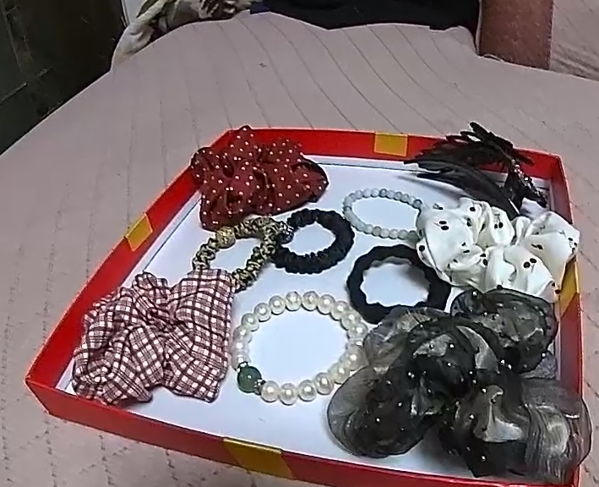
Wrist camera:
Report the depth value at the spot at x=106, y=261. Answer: 31 cm
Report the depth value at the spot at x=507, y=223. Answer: 28 cm
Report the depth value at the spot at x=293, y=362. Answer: 25 cm
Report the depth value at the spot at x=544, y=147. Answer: 42 cm
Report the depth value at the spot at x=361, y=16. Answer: 71 cm
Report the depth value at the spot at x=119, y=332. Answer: 24 cm
